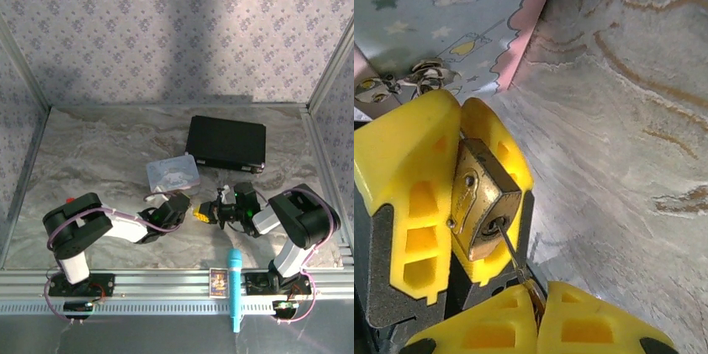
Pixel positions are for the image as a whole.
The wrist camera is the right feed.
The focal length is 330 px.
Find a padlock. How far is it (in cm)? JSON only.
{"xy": [477, 197], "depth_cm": 9.5}
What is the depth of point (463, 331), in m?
0.07
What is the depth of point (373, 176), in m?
0.09
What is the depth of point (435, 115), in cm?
9.6
